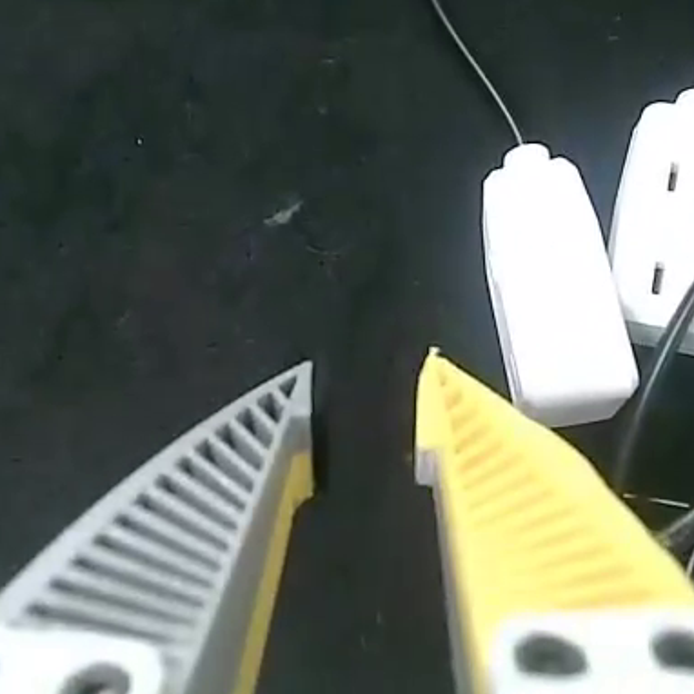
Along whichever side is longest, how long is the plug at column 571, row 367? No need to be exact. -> 0.05 m
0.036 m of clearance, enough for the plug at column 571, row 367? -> yes
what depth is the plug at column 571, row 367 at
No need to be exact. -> 0.14 m
